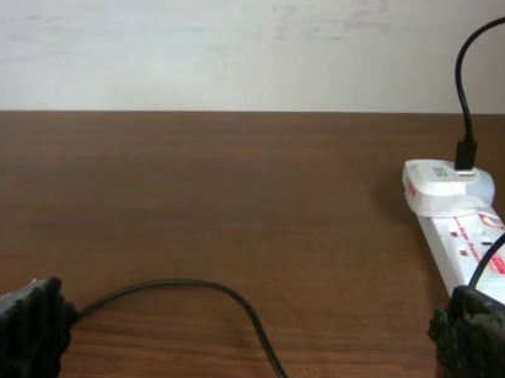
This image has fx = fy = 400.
> which way to nudge the arm for the white adapter at column 449, row 194, left or right
right
> How far ahead of the fingertips, along the gripper's axis, is the white adapter at column 449, row 194?
approximately 22.3 centimetres
